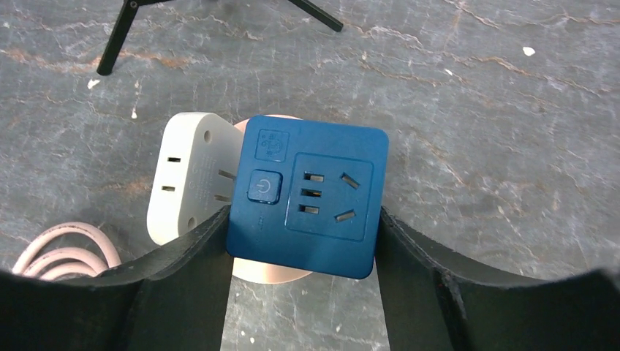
How far is the pink round socket at (256, 272) laterally from where the fingertips are? In cm, please. Answer: From here, 2.8 centimeters to the left.
I'd like the distance from the camera to the dark blue cube adapter at (308, 184). In cm, please. Answer: Looks like 12.4 centimeters.
